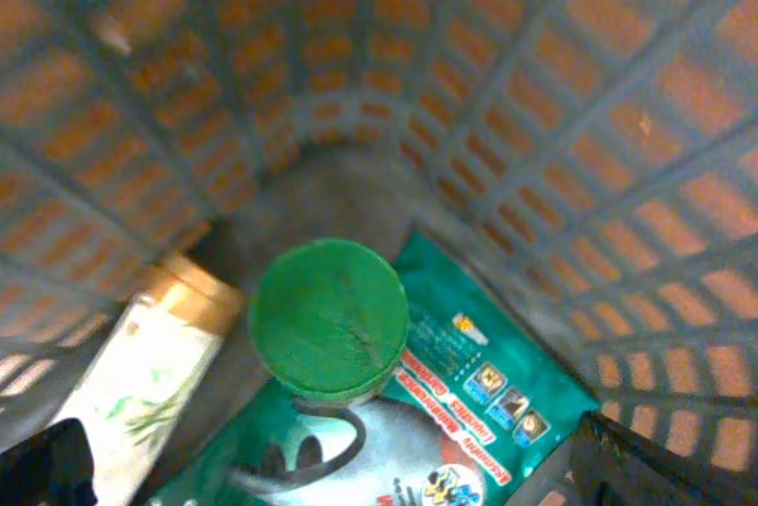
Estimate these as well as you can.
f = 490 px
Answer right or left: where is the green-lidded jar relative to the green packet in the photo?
left

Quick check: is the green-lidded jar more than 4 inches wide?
No

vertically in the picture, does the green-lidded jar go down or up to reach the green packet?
down

